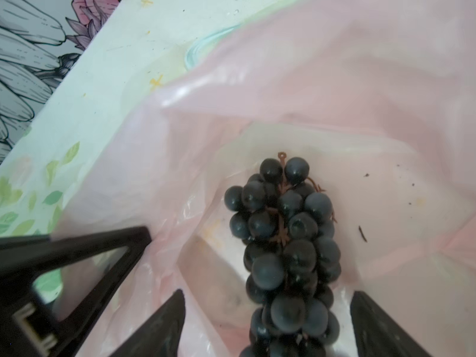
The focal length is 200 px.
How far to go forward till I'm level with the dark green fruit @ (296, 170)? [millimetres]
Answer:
74 mm
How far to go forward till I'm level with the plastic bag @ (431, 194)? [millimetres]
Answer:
72 mm
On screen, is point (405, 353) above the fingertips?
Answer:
no
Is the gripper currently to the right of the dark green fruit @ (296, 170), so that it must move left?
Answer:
no
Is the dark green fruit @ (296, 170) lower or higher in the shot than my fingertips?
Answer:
higher
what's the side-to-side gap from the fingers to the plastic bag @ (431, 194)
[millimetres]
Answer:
127 mm right
